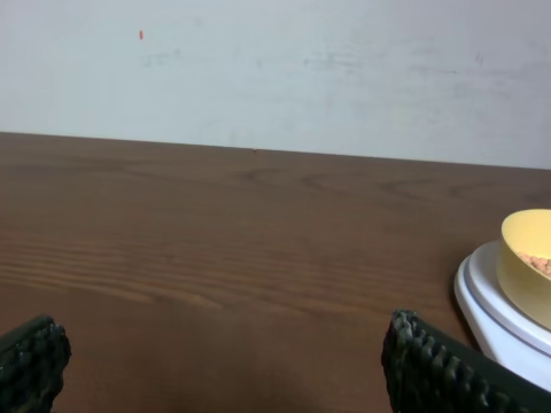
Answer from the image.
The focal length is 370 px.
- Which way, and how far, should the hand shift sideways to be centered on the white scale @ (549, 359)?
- 22.4 centimeters to the right.
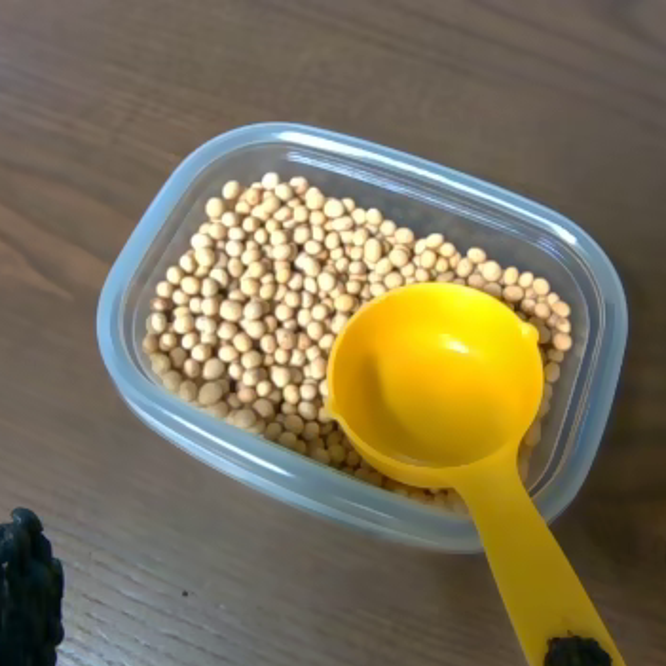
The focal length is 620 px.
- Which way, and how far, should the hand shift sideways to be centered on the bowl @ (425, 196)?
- 2.9 centimeters to the right.
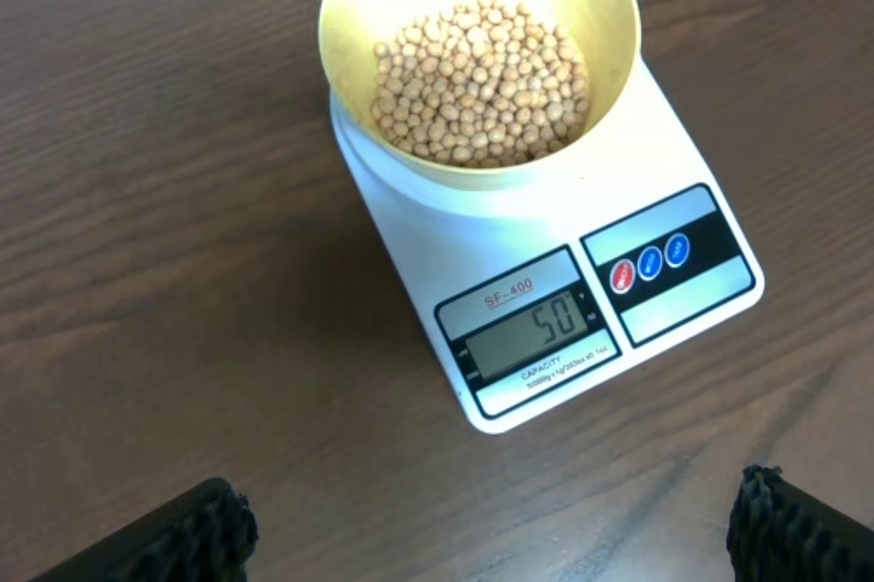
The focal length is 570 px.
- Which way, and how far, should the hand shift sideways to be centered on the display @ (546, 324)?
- 2.3 centimeters to the right.
